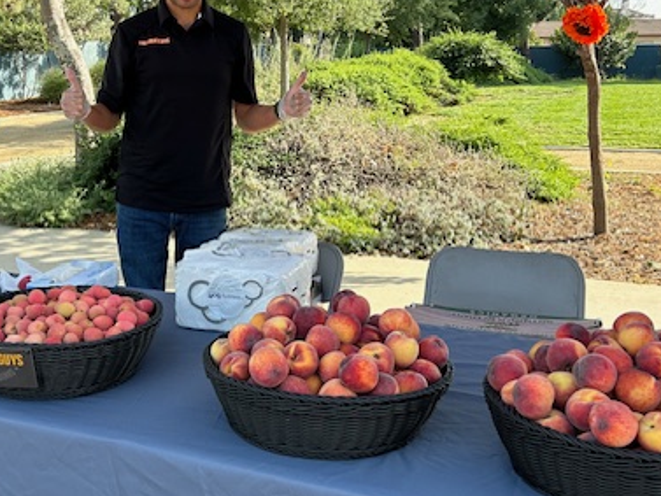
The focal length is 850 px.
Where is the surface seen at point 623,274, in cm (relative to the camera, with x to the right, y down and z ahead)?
(208, 18, 625)

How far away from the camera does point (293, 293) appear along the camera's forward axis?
223 cm

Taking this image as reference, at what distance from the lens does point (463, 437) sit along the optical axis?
5.42 ft

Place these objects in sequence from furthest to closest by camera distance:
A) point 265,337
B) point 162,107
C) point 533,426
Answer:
point 162,107, point 265,337, point 533,426

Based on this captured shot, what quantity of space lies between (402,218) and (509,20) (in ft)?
106

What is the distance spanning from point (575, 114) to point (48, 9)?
13.9 meters

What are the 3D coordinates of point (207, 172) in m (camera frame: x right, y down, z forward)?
(-0.46, -0.28, 3.10)

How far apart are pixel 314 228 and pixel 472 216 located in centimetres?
147

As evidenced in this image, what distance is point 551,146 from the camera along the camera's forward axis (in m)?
14.5

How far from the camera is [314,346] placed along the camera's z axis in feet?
5.18

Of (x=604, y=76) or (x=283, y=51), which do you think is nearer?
(x=283, y=51)

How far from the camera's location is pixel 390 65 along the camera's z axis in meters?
19.7

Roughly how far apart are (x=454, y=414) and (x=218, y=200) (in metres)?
1.63

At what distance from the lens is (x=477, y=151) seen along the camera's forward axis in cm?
1019

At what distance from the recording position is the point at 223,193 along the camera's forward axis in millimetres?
3180

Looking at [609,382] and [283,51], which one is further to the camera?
[283,51]

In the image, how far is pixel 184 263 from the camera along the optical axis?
2262 millimetres

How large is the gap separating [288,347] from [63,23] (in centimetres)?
718

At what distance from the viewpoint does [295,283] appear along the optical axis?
2.22 meters

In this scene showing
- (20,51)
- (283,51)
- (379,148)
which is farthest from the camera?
(20,51)

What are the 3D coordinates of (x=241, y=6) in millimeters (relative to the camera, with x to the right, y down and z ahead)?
(-1179, -3198, 10955)

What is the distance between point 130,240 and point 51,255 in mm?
3548
